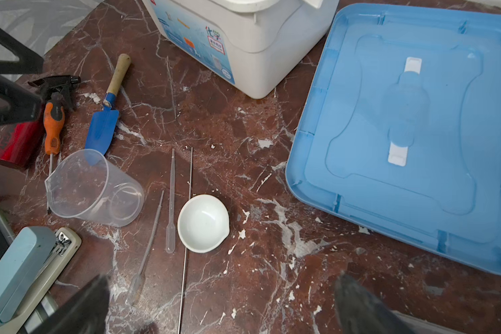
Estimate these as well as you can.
For someone behind the camera facing the same way, is the blue lid at (415, 155) on their left-hand side?
No.
Scanning the gripper left-to-right across the camera view, does it line up with the blue lid at (415, 155) before or after crossing where it is now?
After.
